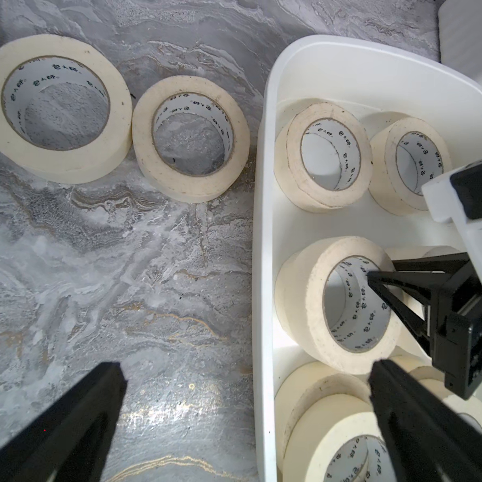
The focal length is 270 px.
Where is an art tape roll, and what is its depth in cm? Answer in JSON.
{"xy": [178, 94], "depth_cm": 26.5}
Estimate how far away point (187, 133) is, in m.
0.298
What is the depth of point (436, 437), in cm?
6.1
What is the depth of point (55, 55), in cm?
23.5
